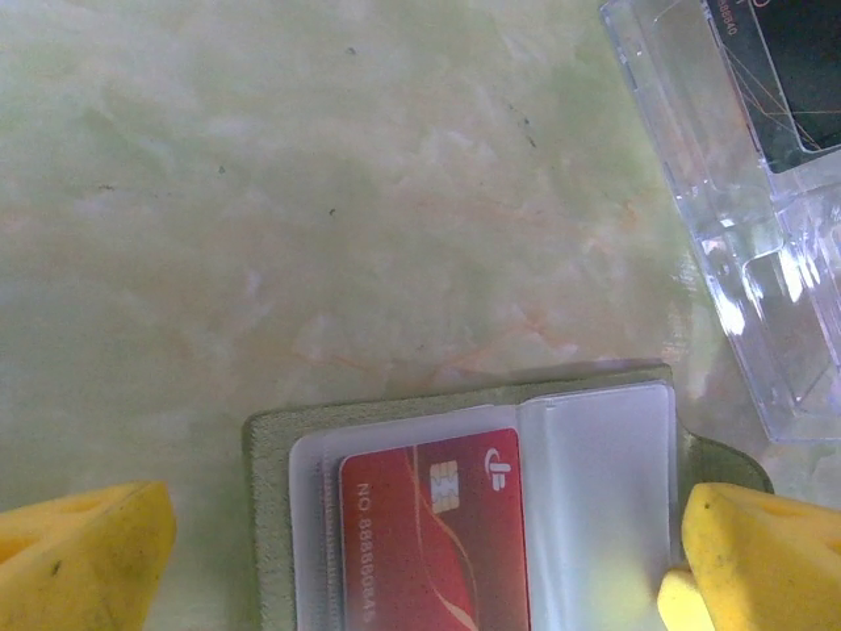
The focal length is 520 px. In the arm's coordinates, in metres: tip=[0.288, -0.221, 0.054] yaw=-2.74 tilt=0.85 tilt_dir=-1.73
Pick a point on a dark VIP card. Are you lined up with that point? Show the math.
Dark VIP card: at (781, 45)
Where the gripper would land if lowered straight down: (377, 465)
Offset right in the picture ≈ 0.145 m
Offset up in the picture ≈ 0.145 m
Picture right, in the arm's axes = (cos(yaw), sin(yaw)) = (cos(-2.74), sin(-2.74)) = (-0.920, -0.391)
Picture up, in the arm's axes = (-sin(yaw), cos(yaw)) = (0.391, -0.920)
Move = offset right × picture right + offset up × picture up = 0.145 × (-0.920, -0.391) + 0.145 × (0.391, -0.920) = (-0.077, -0.190) m
New position = tip + move = (0.288, -0.221) + (-0.077, -0.190) = (0.211, -0.411) m
Distance to move = √((-0.077)² + (-0.190)²) = 0.205 m
Lined up (within 0.02 m)? 0.205 ≥ 0.02, so no
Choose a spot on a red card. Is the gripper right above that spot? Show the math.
Red card: at (434, 542)
Where the gripper would land if lowered straight down: (377, 465)
Offset right in the picture ≈ 0.017 m
Offset up in the picture ≈ -0.018 m
Picture right, in the arm's axes = (cos(yaw), sin(yaw)) = (cos(-2.74), sin(-2.74)) = (-0.920, -0.391)
Picture up, in the arm's axes = (-sin(yaw), cos(yaw)) = (0.391, -0.920)
Move = offset right × picture right + offset up × picture up = 0.017 × (-0.920, -0.391) + (-0.018) × (0.391, -0.920) = (-0.023, 0.010) m
New position = tip + move = (0.288, -0.221) + (-0.023, 0.010) = (0.265, -0.211) m
Distance to move = √((-0.023)² + 0.010²) = 0.025 m
Lined up (within 0.02 m)? 0.025 ≥ 0.02, so no
